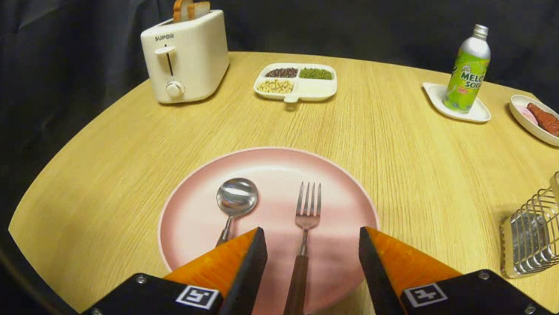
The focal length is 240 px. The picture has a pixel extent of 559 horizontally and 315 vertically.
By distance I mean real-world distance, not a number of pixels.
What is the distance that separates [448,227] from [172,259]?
11.02 inches

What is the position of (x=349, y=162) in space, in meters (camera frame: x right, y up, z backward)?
(0.089, -0.008, -0.305)

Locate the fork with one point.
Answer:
(300, 258)

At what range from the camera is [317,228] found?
0.229 m

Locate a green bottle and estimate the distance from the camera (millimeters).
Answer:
(468, 71), 309 millimeters

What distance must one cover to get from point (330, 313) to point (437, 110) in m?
0.432

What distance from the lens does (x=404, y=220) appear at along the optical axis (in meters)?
0.229

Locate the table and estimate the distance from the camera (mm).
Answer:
[396,138], 338 mm

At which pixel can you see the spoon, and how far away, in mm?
[234,202], 246 mm

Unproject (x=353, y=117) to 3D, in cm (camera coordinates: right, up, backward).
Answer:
(12.2, 7.5, -38.6)

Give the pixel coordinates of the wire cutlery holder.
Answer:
[549,225]

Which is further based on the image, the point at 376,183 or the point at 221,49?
the point at 221,49

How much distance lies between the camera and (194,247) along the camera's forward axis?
21.4 cm

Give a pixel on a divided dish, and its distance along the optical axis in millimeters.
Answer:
(297,81), 460 millimeters

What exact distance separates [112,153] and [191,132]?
0.150 m

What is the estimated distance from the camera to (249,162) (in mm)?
288

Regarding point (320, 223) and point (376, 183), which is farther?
point (376, 183)

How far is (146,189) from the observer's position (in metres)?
0.280

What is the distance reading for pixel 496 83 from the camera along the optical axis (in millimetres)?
550

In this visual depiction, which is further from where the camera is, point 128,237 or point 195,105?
point 195,105

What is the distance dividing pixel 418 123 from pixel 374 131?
92 mm

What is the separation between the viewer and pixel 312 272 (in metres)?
0.193

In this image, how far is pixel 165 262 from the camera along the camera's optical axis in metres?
0.179
